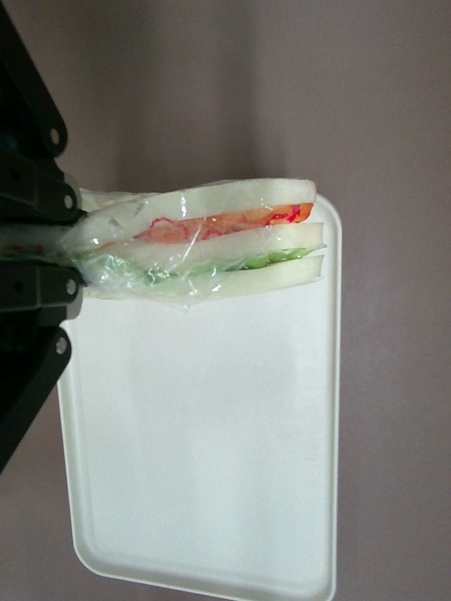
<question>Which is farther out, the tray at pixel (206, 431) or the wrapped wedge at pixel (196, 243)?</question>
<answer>The tray is deeper.</answer>
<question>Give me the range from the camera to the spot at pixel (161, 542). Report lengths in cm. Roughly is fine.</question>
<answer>Approximately 38 cm.</answer>
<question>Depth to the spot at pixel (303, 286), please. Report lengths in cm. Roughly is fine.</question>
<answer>Approximately 31 cm.</answer>
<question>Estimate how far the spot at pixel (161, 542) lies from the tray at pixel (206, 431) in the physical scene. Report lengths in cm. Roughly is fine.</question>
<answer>14 cm or so.</answer>
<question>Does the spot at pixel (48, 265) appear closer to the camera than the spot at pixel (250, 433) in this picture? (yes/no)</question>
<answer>Yes</answer>
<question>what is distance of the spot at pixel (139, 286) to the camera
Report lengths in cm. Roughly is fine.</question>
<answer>About 13 cm from the camera.</answer>
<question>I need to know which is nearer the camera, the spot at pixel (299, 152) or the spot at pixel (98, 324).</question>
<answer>The nearer one is the spot at pixel (299, 152).</answer>
